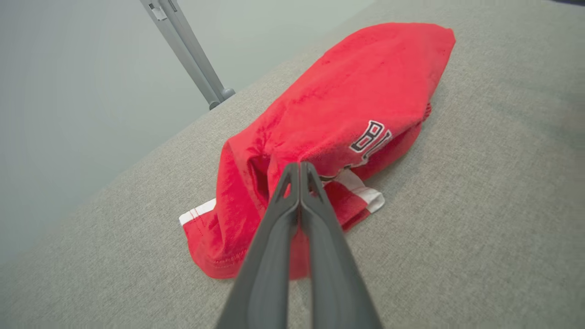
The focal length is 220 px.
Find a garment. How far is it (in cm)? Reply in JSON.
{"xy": [344, 119], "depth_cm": 14.4}
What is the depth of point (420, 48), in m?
0.195
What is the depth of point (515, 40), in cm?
27.6
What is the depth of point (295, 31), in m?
0.732
